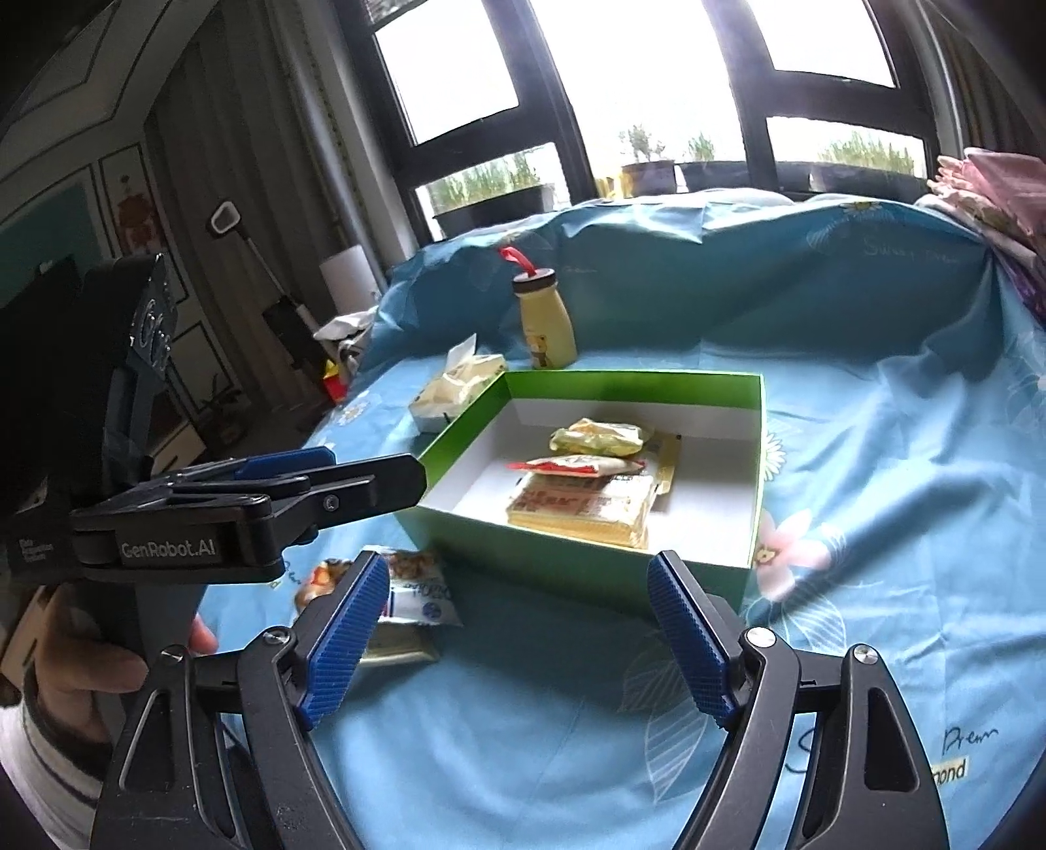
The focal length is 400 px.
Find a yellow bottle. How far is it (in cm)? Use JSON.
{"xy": [546, 323], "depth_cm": 53.9}
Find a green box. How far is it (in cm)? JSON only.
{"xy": [710, 512], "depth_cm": 29.2}
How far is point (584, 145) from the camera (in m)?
1.00
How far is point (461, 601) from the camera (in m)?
0.30
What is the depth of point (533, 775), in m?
0.17
